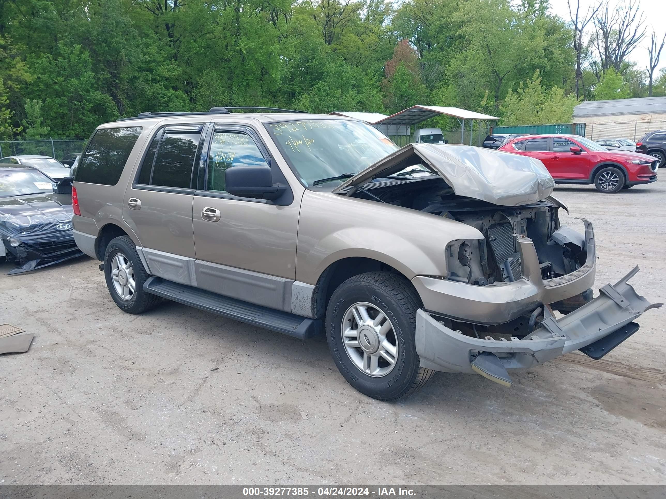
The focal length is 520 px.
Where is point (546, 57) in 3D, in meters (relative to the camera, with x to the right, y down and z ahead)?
(20.40, -18.35, 49.44)

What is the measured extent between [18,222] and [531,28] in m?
49.0

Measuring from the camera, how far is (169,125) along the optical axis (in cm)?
520

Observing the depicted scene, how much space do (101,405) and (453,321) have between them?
8.73 ft

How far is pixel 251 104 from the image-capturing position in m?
35.8

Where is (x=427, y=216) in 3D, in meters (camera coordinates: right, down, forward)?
(0.63, -0.22, 3.46)

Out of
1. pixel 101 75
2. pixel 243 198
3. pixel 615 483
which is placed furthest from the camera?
pixel 101 75

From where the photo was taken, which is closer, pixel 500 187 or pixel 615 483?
pixel 615 483

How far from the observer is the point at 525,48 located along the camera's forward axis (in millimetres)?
46594

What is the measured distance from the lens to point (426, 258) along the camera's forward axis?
10.9 feet

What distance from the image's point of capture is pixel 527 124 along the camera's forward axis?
36.5 metres

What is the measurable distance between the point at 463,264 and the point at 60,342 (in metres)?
4.03

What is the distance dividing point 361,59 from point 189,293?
2134 inches

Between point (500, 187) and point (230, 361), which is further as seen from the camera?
point (230, 361)

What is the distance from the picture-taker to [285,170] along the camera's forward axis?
4133mm

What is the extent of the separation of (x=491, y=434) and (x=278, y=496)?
1434 millimetres

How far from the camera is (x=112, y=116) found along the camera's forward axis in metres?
29.2

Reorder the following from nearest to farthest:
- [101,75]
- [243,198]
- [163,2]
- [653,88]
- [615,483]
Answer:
[615,483] → [243,198] → [101,75] → [163,2] → [653,88]

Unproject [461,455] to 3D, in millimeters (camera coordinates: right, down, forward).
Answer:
(778, 1250, 3137)

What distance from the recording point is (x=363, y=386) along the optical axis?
148 inches

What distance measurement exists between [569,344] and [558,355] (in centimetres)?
9

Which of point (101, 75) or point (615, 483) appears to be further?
point (101, 75)

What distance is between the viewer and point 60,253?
8.33 m
